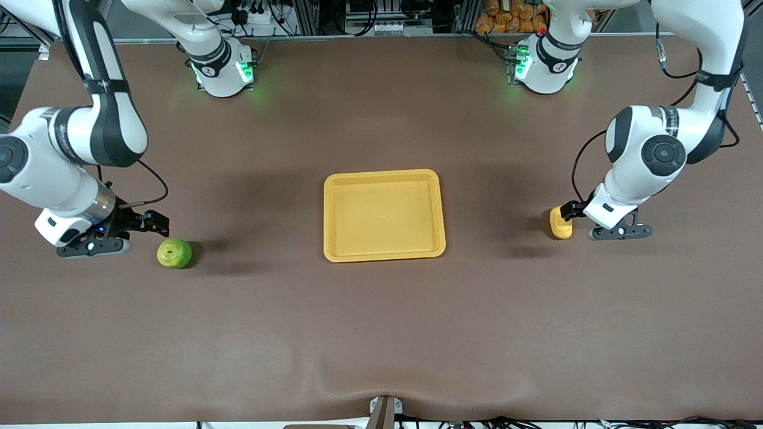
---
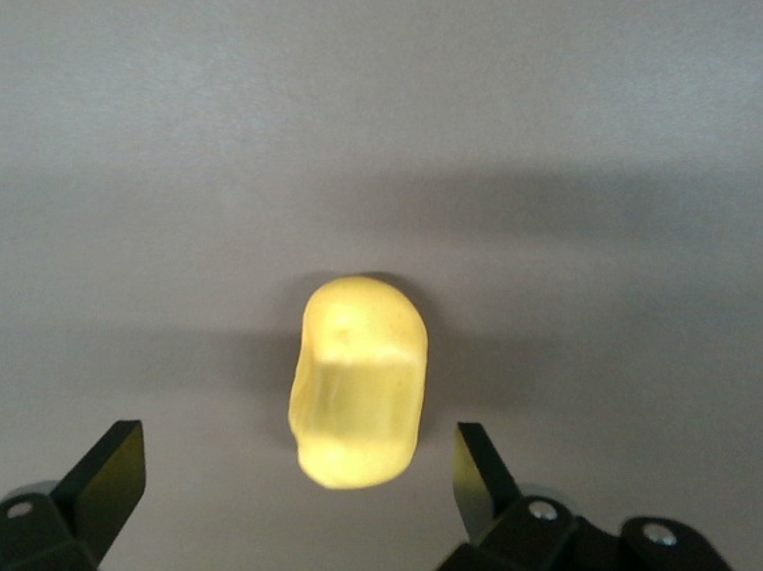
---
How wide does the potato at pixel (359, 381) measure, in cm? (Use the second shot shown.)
5.6 cm, roughly.
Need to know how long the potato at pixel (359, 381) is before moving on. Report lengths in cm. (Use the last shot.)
About 9.1 cm.
